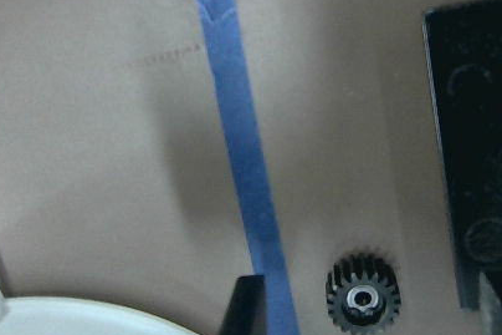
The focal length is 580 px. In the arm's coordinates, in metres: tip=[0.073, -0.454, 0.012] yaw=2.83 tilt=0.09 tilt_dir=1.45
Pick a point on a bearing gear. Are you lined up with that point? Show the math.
Bearing gear: at (363, 297)
Where the gripper would land: (368, 288)
Gap right in the picture ~ -0.001 m
Gap up in the picture ~ -0.003 m
Picture right, in the arm's axes = (cos(yaw), sin(yaw)) = (cos(2.83), sin(2.83)) = (-0.952, 0.307)
Picture up, in the arm's axes = (-sin(yaw), cos(yaw)) = (-0.307, -0.952)
Move = gap right * picture right + gap up * picture up = -0.001 * (-0.952, 0.307) + (-0.003) * (-0.307, -0.952) = (0.002, 0.003) m
New position = tip + move = (0.073, -0.454) + (0.002, 0.003) = (0.075, -0.451) m
Length of the move = sqrt(0.002**2 + 0.003**2) = 0.004 m
Lined up (within 0.02 m)? 0.004 < 0.02, so yes
